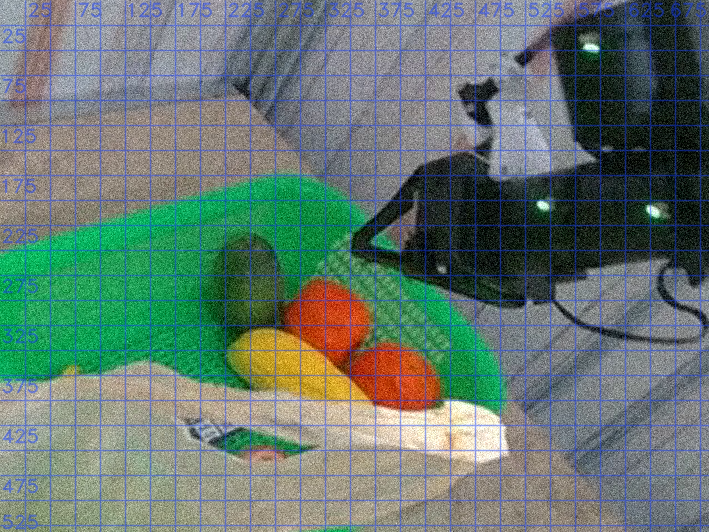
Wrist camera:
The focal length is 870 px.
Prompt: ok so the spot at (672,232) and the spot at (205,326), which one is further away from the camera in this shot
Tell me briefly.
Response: I think the spot at (205,326).

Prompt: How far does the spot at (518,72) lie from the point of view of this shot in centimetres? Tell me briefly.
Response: Somewhere near 52.0 cm.

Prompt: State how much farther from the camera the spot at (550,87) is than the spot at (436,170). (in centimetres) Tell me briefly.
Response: Around 33.1 cm deeper.

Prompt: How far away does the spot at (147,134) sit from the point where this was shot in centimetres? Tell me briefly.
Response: Close to 84.4 cm.

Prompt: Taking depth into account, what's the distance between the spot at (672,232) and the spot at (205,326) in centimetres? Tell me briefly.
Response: I'd say 38.4 cm.

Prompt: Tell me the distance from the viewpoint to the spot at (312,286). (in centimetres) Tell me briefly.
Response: Depth: 71.1 cm.

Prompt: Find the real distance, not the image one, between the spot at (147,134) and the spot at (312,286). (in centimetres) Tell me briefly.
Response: Straight line: 25.9 cm.

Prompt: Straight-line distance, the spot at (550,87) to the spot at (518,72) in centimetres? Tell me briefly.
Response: Roughly 33.4 cm.

